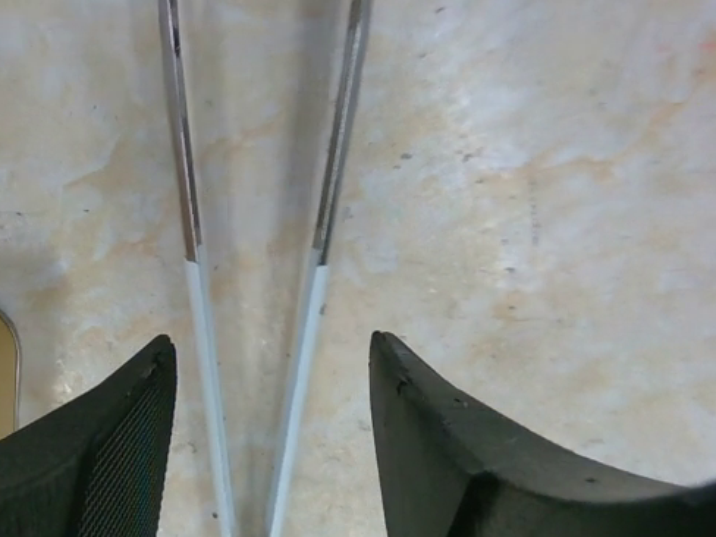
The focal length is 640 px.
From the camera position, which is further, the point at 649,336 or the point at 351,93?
the point at 649,336

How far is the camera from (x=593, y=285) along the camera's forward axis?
0.845 feet

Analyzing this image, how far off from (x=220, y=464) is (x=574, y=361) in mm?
148

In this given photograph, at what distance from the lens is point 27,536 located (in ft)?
0.178

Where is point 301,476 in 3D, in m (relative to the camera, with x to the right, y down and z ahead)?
(-0.024, 0.085, 0.260)

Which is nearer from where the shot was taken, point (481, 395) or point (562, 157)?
point (562, 157)

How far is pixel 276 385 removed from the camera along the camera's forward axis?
0.806 feet

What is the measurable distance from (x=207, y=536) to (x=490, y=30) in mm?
225

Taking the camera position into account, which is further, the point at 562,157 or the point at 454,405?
the point at 562,157

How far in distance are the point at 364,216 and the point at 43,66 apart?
0.121 meters

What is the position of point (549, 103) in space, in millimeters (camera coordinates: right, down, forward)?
(66, -58, 232)

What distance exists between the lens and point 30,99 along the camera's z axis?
198 mm

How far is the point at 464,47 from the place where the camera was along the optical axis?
22.1 cm

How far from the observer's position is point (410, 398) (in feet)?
0.357

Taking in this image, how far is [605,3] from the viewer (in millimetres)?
225

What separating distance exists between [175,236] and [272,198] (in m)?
0.037

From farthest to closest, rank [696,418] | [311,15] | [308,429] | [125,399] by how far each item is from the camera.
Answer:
1. [696,418]
2. [308,429]
3. [311,15]
4. [125,399]

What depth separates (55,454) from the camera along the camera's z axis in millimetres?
75

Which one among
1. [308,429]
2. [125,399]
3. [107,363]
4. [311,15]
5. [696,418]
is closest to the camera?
[125,399]

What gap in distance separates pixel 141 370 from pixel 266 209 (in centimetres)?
11.3

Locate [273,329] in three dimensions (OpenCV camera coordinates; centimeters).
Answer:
(-3.2, 2.3, 23.8)

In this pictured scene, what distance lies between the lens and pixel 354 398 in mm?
253

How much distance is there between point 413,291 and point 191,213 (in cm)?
8.7
